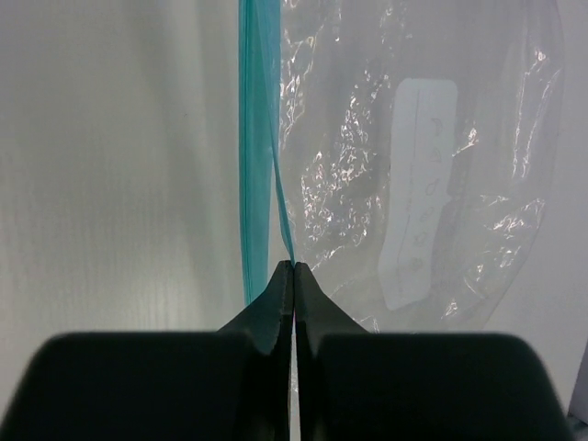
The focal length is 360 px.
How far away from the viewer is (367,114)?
214 mm

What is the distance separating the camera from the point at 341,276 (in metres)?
0.235

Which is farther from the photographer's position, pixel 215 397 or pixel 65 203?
pixel 65 203

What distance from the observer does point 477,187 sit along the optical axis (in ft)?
0.882

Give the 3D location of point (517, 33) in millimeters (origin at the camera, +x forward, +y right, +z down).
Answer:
(248, 154, -133)

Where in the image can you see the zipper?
(252, 138)

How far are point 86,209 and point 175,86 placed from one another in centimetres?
7.1

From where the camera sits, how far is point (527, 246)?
1.017 feet

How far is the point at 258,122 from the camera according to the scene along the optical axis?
0.187m

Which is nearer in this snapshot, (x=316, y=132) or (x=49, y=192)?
(x=49, y=192)

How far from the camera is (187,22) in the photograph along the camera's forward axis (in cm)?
16.4

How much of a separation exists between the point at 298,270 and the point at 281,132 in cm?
9.1

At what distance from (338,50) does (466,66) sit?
99 millimetres

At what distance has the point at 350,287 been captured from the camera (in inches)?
9.50

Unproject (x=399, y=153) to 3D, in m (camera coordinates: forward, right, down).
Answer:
(0.231, 0.065, -0.045)

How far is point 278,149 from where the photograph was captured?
0.643ft

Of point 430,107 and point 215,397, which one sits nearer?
point 215,397
